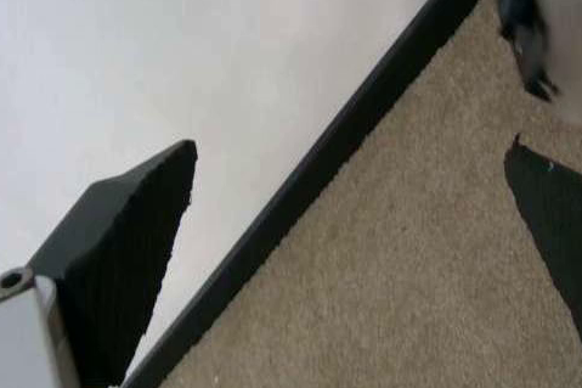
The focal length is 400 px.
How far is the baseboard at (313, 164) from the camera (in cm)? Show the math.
Real size ≈ 4.6 cm
Edge pixels: (304, 157), (331, 179)
Size in the image = √((331 − 304)² + (179 − 157)²) = 35 px
Depth = focal length × real size ÷ size in the image = 400 × 4.6 ÷ 35 = 52.6 cm
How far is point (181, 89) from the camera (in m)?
0.403
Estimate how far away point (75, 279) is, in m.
0.071
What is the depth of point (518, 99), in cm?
39.0
